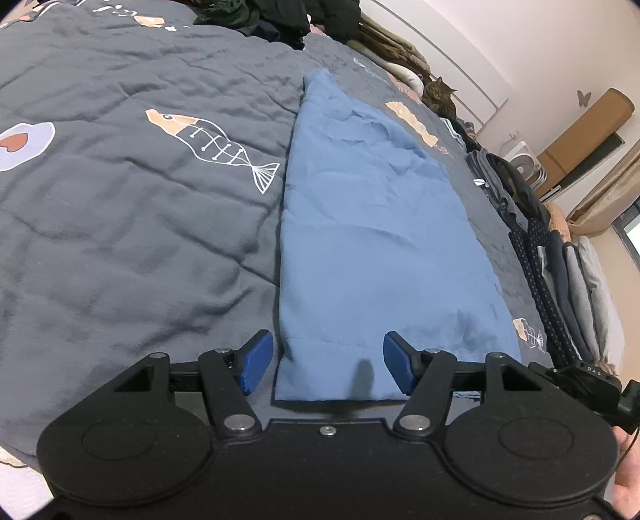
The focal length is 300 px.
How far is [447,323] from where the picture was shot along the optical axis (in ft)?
0.835

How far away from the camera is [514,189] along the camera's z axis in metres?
0.784

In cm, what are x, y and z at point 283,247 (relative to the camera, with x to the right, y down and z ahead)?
(-2.9, -1.2, 19.6)

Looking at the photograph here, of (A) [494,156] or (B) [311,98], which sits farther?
(A) [494,156]

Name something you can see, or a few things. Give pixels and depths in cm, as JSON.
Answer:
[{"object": "tabby cat", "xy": [440, 93], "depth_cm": 126.5}, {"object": "blue garment", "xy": [371, 239], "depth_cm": 25.5}, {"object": "dark grey quilt", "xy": [119, 239], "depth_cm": 14.1}]

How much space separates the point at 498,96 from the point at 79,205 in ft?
7.015

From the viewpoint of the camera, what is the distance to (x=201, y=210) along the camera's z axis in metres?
0.187

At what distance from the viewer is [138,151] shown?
0.176 meters

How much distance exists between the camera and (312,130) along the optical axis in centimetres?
31.1

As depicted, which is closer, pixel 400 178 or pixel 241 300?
pixel 241 300

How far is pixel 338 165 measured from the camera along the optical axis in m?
0.302

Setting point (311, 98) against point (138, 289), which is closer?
point (138, 289)

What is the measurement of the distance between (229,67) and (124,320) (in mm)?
365

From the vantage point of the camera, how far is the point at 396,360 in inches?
4.66

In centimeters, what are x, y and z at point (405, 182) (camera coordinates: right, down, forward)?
(10.9, -11.7, 40.1)

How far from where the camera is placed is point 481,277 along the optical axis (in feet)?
1.289

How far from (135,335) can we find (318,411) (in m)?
0.111

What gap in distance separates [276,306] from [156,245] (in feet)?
0.281
